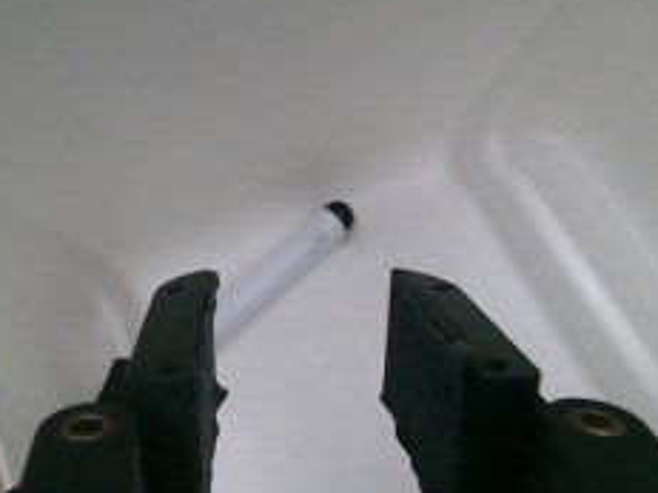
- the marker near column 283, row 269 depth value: 9 inches.
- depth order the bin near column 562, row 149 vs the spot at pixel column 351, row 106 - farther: The bin near column 562, row 149.
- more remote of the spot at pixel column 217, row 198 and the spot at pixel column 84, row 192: The spot at pixel column 217, row 198.
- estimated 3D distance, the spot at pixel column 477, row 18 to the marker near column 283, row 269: 4 inches.
